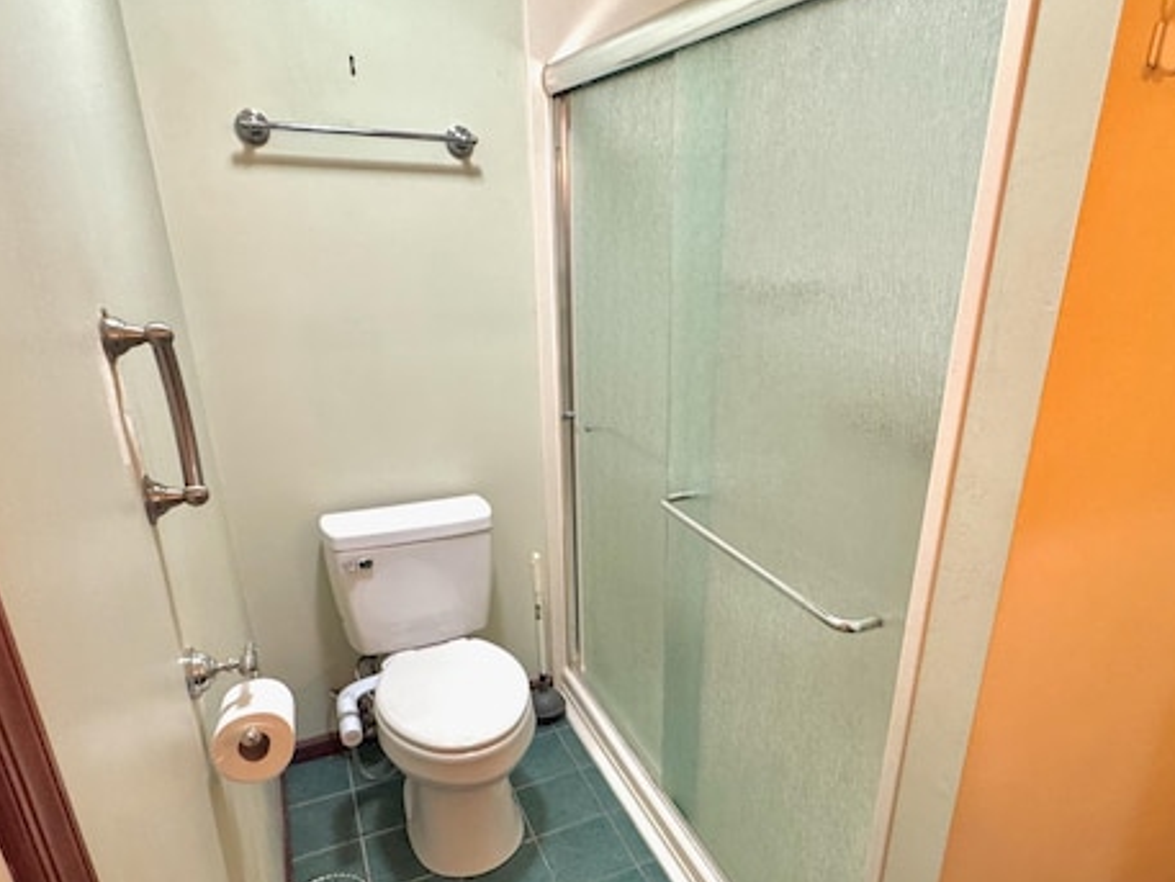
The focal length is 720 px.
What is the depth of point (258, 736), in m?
0.875
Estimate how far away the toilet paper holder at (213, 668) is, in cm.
89.0
